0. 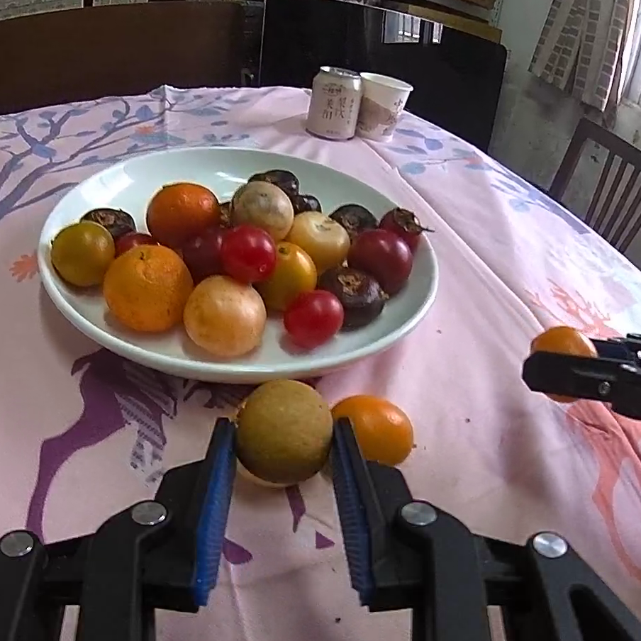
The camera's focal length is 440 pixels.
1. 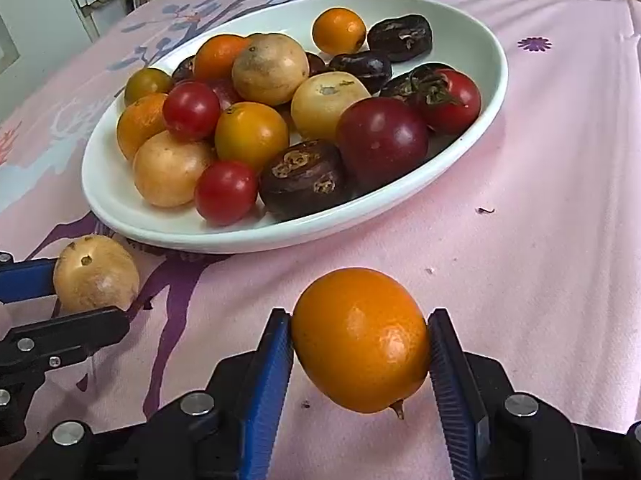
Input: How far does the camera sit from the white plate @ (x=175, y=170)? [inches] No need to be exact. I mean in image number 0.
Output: 14 inches
